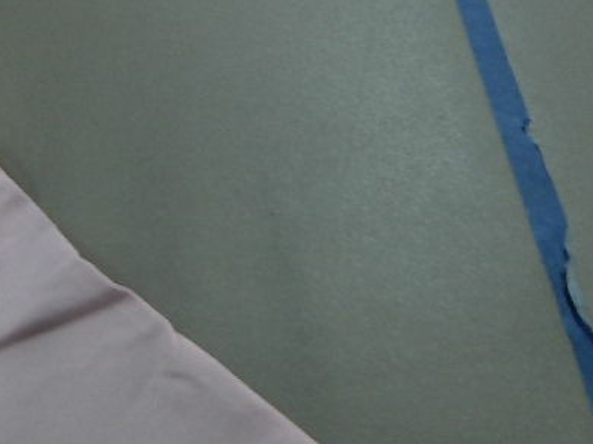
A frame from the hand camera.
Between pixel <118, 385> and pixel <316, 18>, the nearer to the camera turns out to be pixel <118, 385>.
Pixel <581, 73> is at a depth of 21.7 centimeters.
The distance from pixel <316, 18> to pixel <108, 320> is 12.0 centimeters.
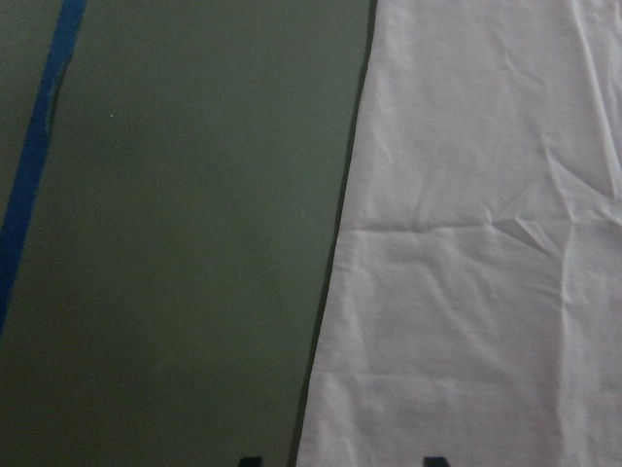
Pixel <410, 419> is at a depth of 18.3 centimeters.
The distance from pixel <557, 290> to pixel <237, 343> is 14.2 centimeters.
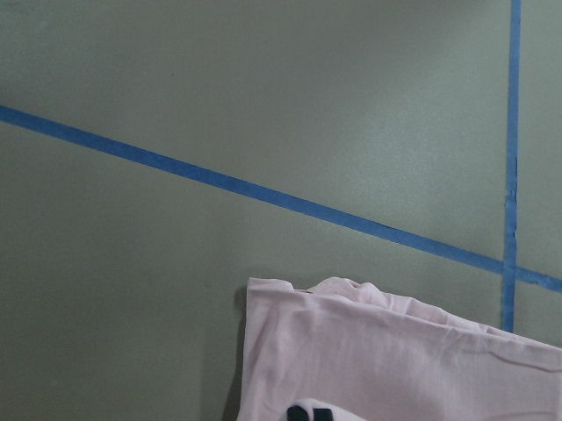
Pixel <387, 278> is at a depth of 26.8 centimeters.
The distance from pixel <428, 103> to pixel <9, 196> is 29.8 centimeters.
